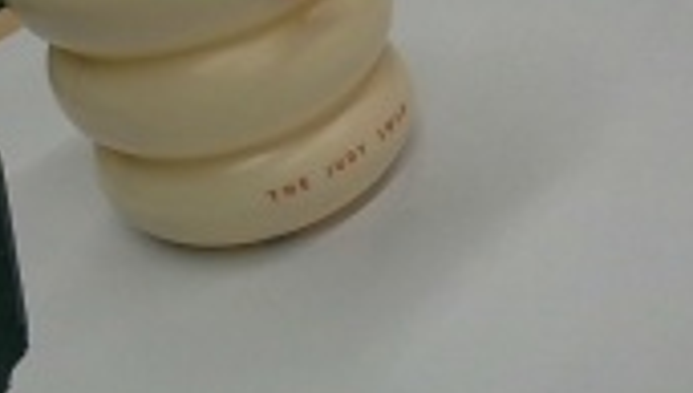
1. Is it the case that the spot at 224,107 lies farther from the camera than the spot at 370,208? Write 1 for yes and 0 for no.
0
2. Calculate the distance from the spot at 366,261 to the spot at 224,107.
2.3 inches
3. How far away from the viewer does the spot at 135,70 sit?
8.9 inches
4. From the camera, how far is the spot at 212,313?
9.5 inches
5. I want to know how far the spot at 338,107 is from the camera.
9.7 inches
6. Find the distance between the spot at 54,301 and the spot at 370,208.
3.9 inches
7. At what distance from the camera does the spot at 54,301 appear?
10.3 inches
